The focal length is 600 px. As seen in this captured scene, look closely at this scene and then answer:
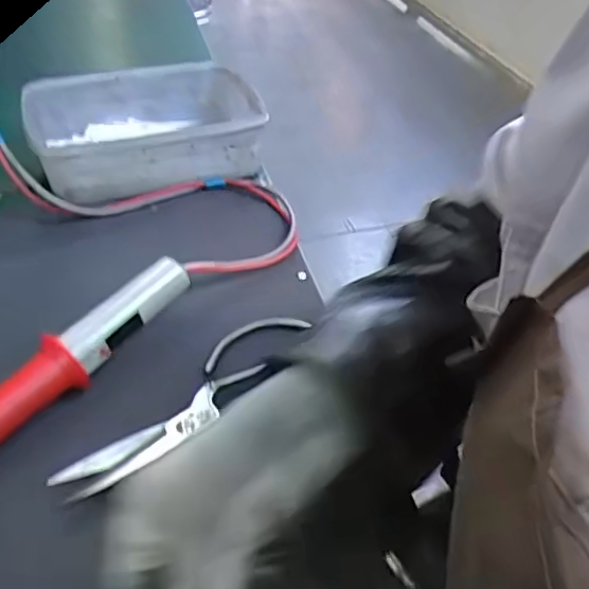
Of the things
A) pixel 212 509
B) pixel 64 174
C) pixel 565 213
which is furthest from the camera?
pixel 64 174

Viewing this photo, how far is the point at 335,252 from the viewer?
5.350ft

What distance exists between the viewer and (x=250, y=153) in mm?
602

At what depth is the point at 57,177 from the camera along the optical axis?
1.801 feet

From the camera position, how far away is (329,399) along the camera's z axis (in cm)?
26.5

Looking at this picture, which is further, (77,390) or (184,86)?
(184,86)

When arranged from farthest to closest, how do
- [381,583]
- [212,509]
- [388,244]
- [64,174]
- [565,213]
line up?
1. [388,244]
2. [64,174]
3. [381,583]
4. [212,509]
5. [565,213]

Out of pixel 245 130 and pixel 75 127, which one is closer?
pixel 245 130

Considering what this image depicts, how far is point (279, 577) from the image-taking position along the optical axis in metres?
0.28

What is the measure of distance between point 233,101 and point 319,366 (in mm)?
495

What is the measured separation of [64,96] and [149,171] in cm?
14.4

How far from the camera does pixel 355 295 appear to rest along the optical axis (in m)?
0.32

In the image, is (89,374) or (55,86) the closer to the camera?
(89,374)

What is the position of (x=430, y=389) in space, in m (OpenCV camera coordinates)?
(0.070, 0.049, 0.310)

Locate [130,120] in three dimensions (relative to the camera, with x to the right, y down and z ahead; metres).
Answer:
(-0.181, -0.193, 0.667)

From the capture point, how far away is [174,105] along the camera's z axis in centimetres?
68.9

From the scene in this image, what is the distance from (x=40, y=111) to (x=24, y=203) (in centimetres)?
13.1

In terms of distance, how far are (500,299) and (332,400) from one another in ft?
0.30

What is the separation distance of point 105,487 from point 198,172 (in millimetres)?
337

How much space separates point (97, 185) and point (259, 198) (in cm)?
15.0

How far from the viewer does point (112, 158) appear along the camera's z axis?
545 millimetres

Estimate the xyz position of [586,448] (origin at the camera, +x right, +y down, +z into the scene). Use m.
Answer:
(0.088, 0.047, 0.182)

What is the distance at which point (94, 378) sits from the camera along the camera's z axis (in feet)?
1.33
